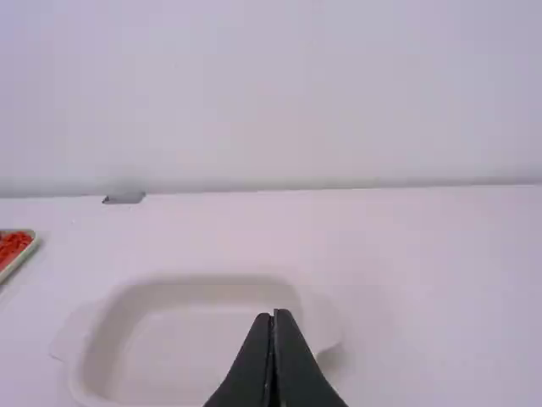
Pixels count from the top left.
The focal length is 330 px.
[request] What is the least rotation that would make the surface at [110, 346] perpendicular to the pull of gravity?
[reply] About 78 degrees.
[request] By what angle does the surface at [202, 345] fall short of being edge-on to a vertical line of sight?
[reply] About 89 degrees.
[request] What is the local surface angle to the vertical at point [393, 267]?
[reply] About 90 degrees.
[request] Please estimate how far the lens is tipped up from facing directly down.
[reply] About 60 degrees.
